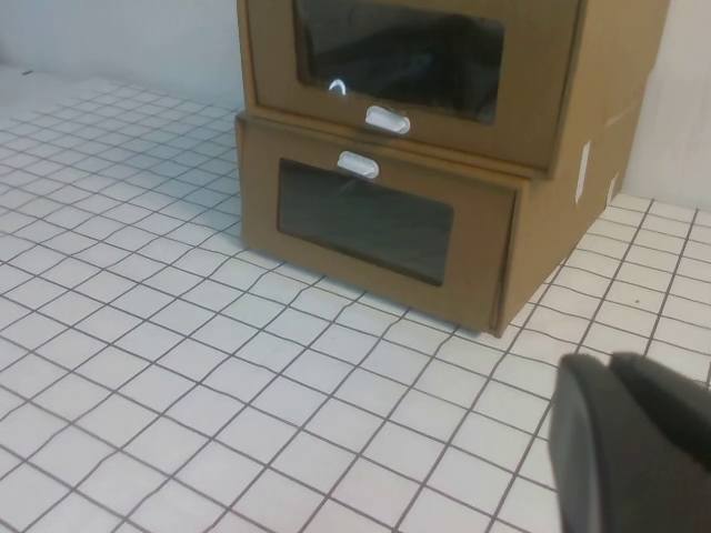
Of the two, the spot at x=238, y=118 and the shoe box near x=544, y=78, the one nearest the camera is the shoe box near x=544, y=78.
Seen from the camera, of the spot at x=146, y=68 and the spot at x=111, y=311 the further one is the spot at x=146, y=68.
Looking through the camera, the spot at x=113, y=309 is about 23.8 in away.
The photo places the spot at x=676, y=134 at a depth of 29.1 in.
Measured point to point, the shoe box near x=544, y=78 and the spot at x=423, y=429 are 10.1 in apart.
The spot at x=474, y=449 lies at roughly 18.1 in from the camera.
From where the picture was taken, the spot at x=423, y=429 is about 18.7 in away.
